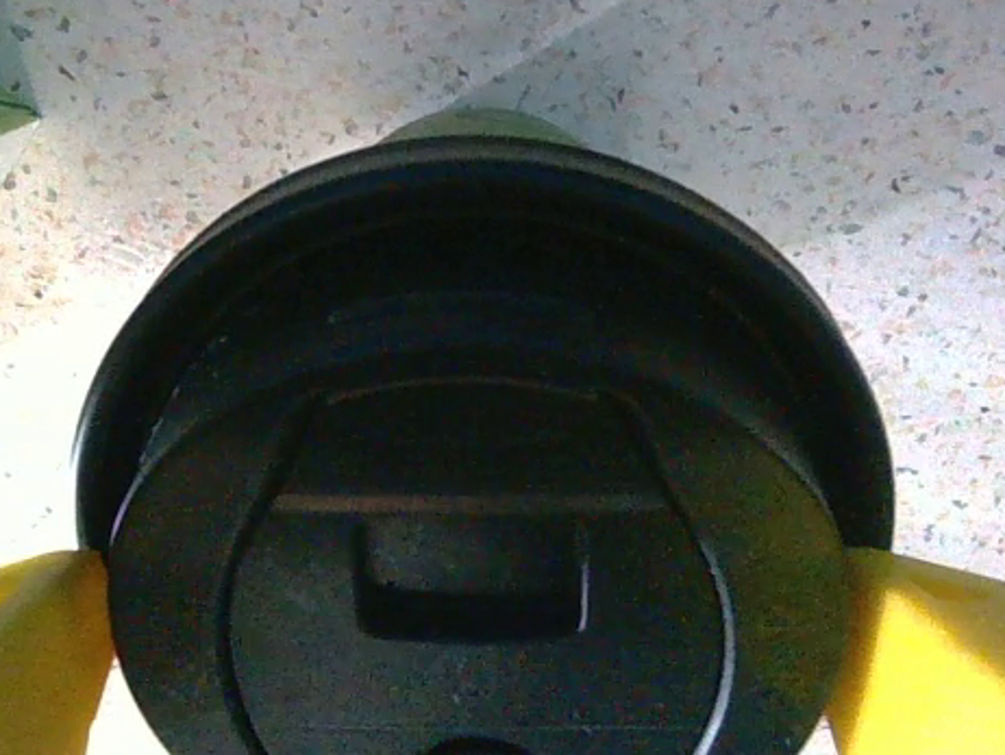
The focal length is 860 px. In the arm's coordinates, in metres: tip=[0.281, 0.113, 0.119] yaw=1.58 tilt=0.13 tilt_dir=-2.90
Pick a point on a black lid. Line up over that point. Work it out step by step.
Black lid: at (481, 453)
Where the gripper would land: (457, 592)
Error right in the picture ≈ 0.002 m
Error up in the picture ≈ 0.024 m
Picture right, in the arm's axes = (cos(yaw), sin(yaw)) = (cos(1.58), sin(1.58)) = (-0.009, 1.000)
Picture up, in the arm's axes = (-sin(yaw), cos(yaw)) = (-1.000, -0.009)
Move = error right * picture right + error up * picture up = 0.002 * (-0.009, 1.000) + 0.024 * (-1.000, -0.009) = (-0.024, 0.002) m
Goal = tip + move = (0.281, 0.113) + (-0.024, 0.002) = (0.257, 0.115) m
Distance to move = sqrt((-0.024)^2 + 0.002^2) = 0.024 m
Lined up to begin with (within 0.02 m)? 0.024 >= 0.02, so no
